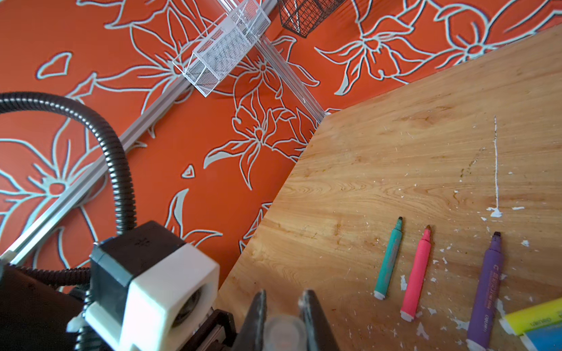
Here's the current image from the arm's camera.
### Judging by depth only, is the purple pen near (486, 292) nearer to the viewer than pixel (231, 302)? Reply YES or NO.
YES

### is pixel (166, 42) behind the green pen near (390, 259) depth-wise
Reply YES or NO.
YES

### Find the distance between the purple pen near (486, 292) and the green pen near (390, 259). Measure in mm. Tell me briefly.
They're about 113 mm apart.

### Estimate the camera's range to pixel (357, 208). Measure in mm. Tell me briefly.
Depth: 456 mm.

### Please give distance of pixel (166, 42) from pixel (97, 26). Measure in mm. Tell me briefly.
They're about 154 mm apart.

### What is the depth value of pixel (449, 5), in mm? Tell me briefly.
I'd say 464 mm.

